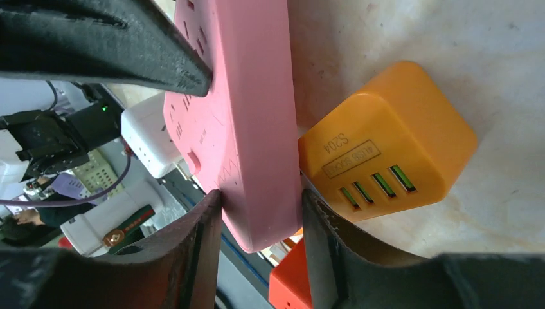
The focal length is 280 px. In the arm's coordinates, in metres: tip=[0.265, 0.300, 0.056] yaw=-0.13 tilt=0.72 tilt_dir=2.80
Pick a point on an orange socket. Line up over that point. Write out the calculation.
Orange socket: at (387, 150)
Going straight down, the gripper lands at: (313, 152)
Error right in the image ≈ 0.049 m
Error up in the image ≈ 0.051 m
Image right, in the arm's axes = (cos(yaw), sin(yaw)) = (cos(-0.13), sin(-0.13)) = (0.992, -0.130)
Image up, in the arm's axes = (-sin(yaw), cos(yaw)) = (0.130, 0.992)
Move = error right × image right + error up × image up = 0.049 × (0.992, -0.130) + 0.051 × (0.130, 0.992) = (0.055, 0.044) m
Target = tip + move = (0.265, 0.300) + (0.055, 0.044) = (0.320, 0.344) m
Length of the move = √(0.055² + 0.044²) = 0.070 m
Already lined up (within 0.02 m)? 0.070 ≥ 0.02, so no
